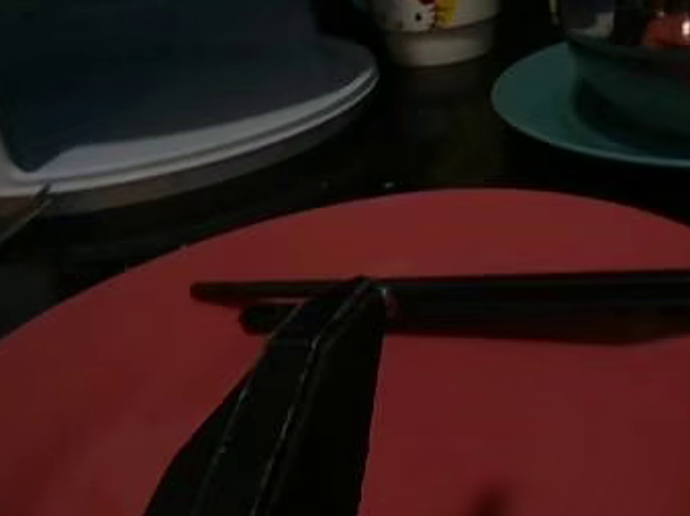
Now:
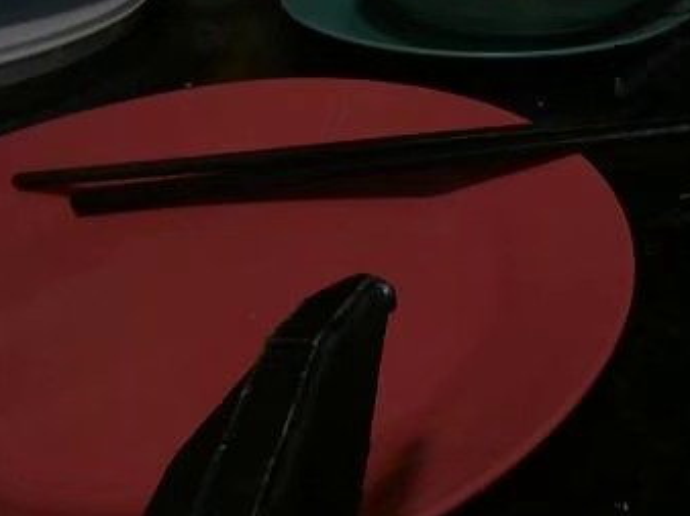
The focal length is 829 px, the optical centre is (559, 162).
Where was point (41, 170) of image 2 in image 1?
[219, 285]
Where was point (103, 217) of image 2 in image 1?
[268, 342]
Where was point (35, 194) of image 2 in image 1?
[211, 306]
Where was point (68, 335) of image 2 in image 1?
hidden
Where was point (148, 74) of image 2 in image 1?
[358, 171]
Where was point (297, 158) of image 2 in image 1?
[468, 291]
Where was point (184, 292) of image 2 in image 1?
hidden
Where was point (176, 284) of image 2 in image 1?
hidden
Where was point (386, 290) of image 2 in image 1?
on the gripper
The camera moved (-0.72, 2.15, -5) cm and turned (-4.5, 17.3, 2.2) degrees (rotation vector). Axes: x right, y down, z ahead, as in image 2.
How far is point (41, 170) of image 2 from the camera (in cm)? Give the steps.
Same point in image 1: (219, 285)
Lens distortion: small
With the camera's turn undone = (219, 285) rotated by (4.5, -17.3, -2.2) degrees = (-116, 257)
Disparity in x = -116 - 41 = -157 px
Pixels from centre = -116 - 559 = -675 px
Depth = (focal length * move right - pixels from centre * move ahead) / disparity = (829 * (-0.72) - (-675) * (-5)) / (-157) = (-596.88 - 3375) / (-157) = -3971.88 / (-157) = 25.3 cm
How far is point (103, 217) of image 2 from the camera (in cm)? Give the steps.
Same point in image 1: (268, 342)
Lens distortion: small
With the camera's turn undone = (268, 342) rotated by (4.5, -17.3, -2.2) degrees = (-42, 317)
Disparity in x = -42 - 103 = -145 px
Pixels from centre = -42 - 559 = -601 px
Depth = (focal length * move right - pixels from centre * move ahead) / disparity = (829 * (-0.72) - (-601) * (-5)) / (-145) = (-596.88 - 3005) / (-145) = -3601.88 / (-145) = 24.8 cm
